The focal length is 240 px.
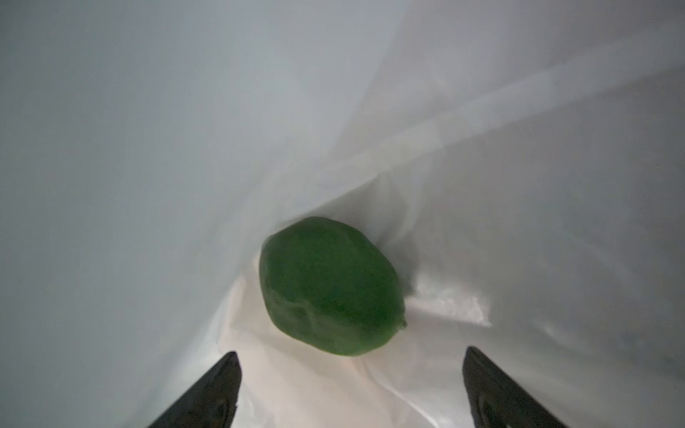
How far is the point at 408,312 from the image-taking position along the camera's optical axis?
14.3 cm

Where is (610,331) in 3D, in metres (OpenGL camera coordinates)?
(0.091, -0.035, -0.083)

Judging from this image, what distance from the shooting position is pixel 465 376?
9.1 centimetres

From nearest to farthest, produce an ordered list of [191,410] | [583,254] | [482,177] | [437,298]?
[191,410] → [583,254] → [482,177] → [437,298]

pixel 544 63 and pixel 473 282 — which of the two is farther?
pixel 473 282

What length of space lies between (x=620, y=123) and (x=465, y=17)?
0.074m

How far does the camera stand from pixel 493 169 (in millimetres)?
104

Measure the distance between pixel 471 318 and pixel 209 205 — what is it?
24.1cm

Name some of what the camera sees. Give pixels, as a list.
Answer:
- bag (148, 148)

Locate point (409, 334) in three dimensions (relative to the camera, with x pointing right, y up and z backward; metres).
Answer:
(0.037, -0.062, -0.144)

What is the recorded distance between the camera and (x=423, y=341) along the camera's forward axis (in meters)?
0.138

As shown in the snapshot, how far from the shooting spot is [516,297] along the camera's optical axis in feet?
0.337

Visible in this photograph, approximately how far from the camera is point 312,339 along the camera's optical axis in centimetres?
14.5

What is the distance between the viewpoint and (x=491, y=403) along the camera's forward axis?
7.5 cm

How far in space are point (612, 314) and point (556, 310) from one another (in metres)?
0.015

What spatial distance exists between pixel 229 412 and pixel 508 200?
0.132m

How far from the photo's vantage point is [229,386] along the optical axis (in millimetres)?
85

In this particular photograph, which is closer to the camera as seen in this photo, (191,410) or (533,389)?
(191,410)
